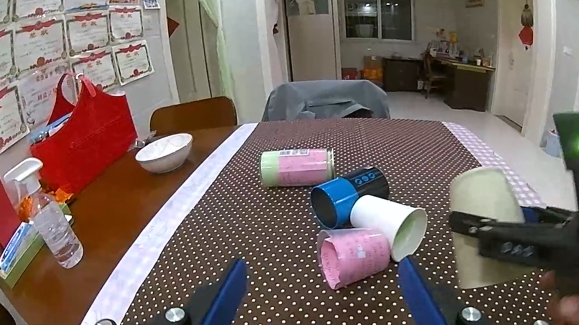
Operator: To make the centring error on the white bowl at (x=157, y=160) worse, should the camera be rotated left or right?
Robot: right
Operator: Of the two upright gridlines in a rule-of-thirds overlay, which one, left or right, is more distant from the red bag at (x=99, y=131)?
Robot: right
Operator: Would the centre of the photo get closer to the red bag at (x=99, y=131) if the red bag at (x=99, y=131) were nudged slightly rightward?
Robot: yes
